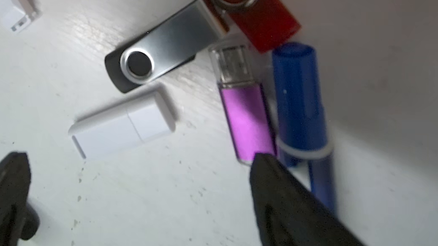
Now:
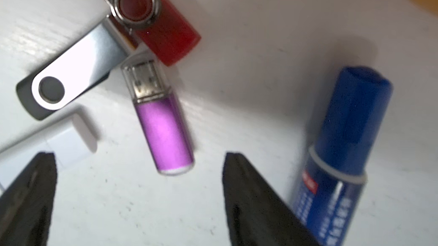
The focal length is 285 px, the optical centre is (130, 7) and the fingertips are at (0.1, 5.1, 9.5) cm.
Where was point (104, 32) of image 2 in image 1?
[195, 13]
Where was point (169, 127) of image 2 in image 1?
[253, 116]
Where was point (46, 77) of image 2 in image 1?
[135, 52]
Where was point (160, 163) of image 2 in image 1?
[241, 152]
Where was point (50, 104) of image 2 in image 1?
[136, 78]
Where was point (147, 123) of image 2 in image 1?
[231, 109]
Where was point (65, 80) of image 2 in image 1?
[153, 56]
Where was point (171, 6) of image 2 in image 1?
out of view
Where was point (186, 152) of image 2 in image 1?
[270, 144]
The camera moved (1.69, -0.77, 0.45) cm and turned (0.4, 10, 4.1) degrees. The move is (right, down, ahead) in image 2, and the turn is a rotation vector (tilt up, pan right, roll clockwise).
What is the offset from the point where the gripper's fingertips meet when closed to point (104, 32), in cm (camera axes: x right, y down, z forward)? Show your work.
In image 1: (195, 13)
Lens distortion: small
Corrected for the turn = (195, 13) rotated by (-0.4, -10, -4.1) degrees = (145, 12)
Parallax in x = 145 - 104 = 41 px
Pixels from centre = 145 - 130 = 15 px
Depth = (focal length * move right - pixels from centre * move ahead) / parallax = (285 * 1.69 - 15 * 0.45) / 41 = (481.65 - 6.75) / 41 = 474.9 / 41 = 11.6 cm
Right of the camera = (x - centre x) * depth / focal length = (104 - 130) * 11.6 / 285 = -1.1 cm
Down from the camera = (y - centre y) * depth / focal length = (32 - 7) * 11.6 / 285 = 1.0 cm
Offset = (right, down, depth) - fingertips = (-1.1, 1.0, 11.6) - (0.1, 5.1, 9.5) = (-1.2, -4.1, 2.1) cm
Between the fingers? no
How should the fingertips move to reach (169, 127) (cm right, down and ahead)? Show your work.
In image 1: (253, 116)
Lens distortion: small
Corrected for the turn = (253, 116) rotated by (-0.4, -10, -4.1) degrees = (205, 105)
Parallax in x = 205 - 169 = 36 px
Pixels from centre = 205 - 130 = 75 px
Depth = (focal length * move right - pixels from centre * move ahead) / parallax = (285 * 1.69 - 75 * 0.45) / 36 = (481.65 - 33.75) / 36 = 447.9 / 36 = 12.4 cm
Right of the camera: about 1.7 cm
Down from the camera: about 4.9 cm
Offset = (right, down, depth) - fingertips = (1.7, 4.9, 12.4) - (0.1, 5.1, 9.5) = (1.6, -0.2, 2.9) cm
Between the fingers? no
